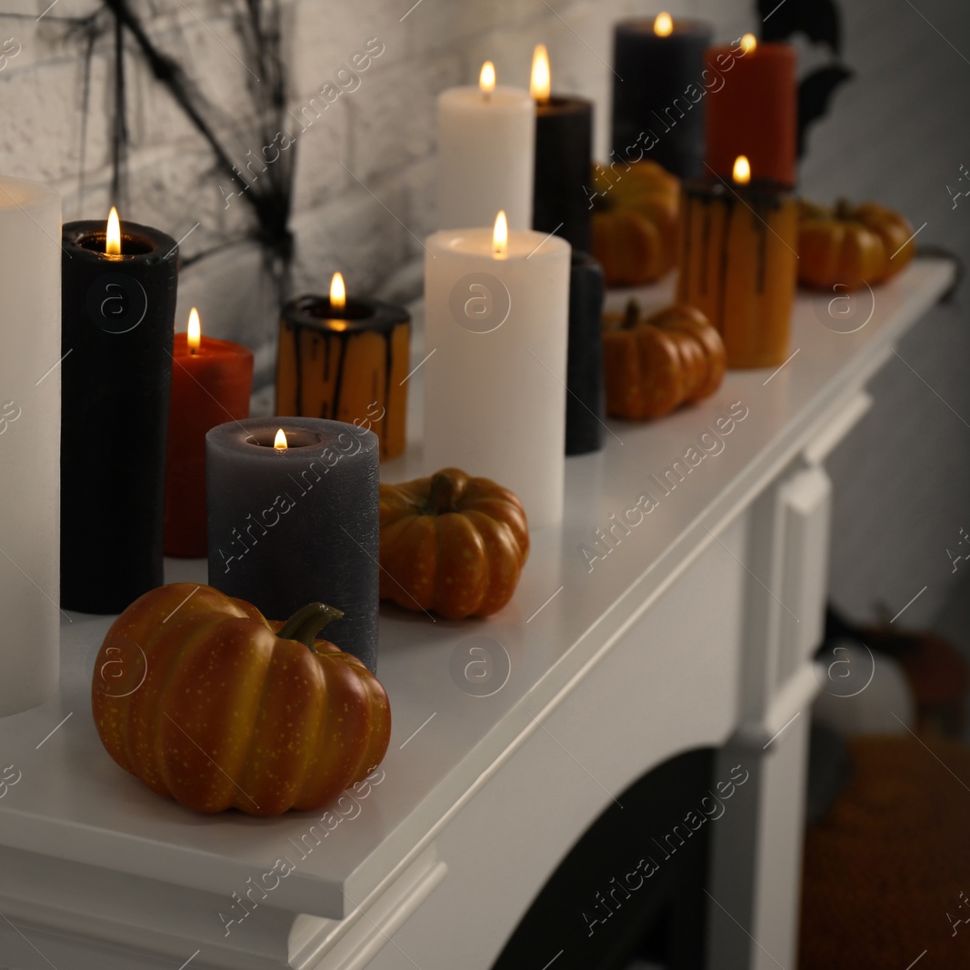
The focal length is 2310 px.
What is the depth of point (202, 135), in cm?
106.9
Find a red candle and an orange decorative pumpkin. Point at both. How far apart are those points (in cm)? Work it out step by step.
Red candle: at (189, 426), depth ≈ 90.4 cm
Orange decorative pumpkin: at (235, 703), depth ≈ 73.0 cm
Gap in the image plane ≈ 9.4 cm
Depth gap = 90.4 - 73.0 = 17.4 cm
Straight-line distance = √(gap in the image plane² + depth gap²) = √(9.4² + 17.4²) = 19.8 cm
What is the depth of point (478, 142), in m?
1.082
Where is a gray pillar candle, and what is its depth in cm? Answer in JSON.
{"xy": [300, 523], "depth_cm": 79.1}
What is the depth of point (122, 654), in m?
0.755
